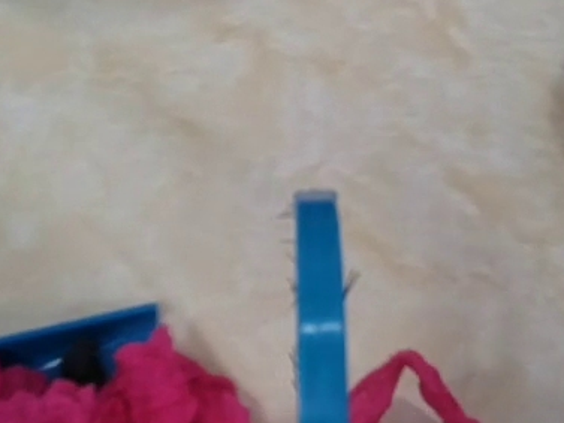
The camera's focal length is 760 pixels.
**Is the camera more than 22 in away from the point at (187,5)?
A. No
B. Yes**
A

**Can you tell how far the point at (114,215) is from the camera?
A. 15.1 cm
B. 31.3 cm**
B

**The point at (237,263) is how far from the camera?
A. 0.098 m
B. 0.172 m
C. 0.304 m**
C

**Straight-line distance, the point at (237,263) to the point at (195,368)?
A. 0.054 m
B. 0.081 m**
A

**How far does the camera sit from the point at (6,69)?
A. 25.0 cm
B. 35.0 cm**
B

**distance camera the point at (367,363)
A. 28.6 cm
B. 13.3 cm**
A

